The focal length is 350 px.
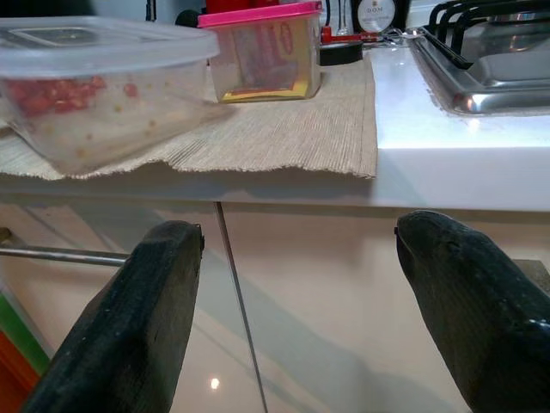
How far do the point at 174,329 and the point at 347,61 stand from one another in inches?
15.97

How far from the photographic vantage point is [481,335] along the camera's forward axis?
0.064 meters

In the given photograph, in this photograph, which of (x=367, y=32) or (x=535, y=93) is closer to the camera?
(x=535, y=93)

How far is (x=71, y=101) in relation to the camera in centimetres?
18.8

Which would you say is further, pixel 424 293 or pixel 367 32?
pixel 367 32

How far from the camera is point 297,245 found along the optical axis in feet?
0.809

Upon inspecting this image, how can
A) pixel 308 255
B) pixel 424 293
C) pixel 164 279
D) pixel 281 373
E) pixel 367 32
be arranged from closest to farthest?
pixel 164 279
pixel 424 293
pixel 308 255
pixel 281 373
pixel 367 32

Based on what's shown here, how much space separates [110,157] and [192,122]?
0.066 metres

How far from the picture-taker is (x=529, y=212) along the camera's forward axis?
0.600ft

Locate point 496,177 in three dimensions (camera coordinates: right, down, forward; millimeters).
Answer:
(111, -12, 173)

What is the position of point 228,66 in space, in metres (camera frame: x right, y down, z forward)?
(-0.037, -0.111, 0.288)

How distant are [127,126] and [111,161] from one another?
26 mm

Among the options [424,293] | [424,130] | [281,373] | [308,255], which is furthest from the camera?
[281,373]

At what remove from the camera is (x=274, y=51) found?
0.888ft

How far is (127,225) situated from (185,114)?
10.3 centimetres

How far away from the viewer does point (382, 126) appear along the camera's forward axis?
0.207 m

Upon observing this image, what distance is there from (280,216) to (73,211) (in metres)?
0.177

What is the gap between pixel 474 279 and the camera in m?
0.066

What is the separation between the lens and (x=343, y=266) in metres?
0.244

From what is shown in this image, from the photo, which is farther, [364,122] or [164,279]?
[364,122]

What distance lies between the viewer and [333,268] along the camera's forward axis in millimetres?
248

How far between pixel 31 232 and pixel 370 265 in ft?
0.984

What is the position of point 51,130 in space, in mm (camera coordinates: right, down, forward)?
(-122, -39, 191)
